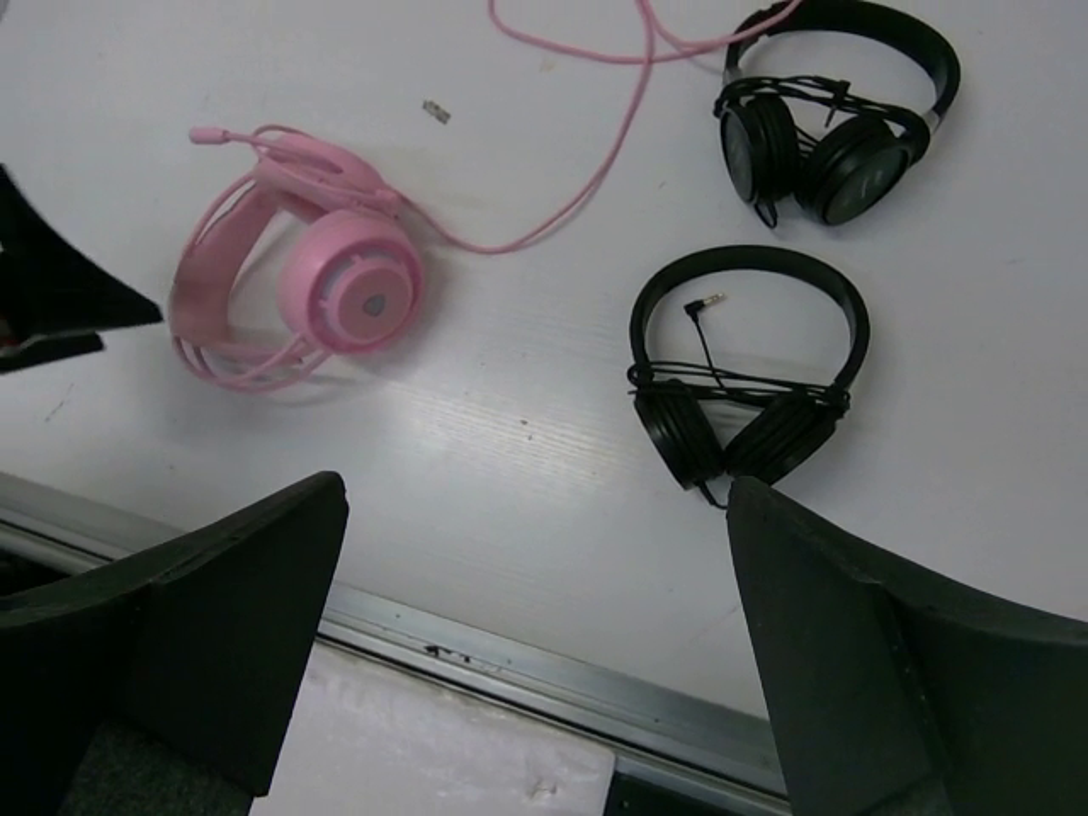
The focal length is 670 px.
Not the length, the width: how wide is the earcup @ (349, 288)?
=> 3.6 inches
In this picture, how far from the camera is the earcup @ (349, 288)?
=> 17.4 inches
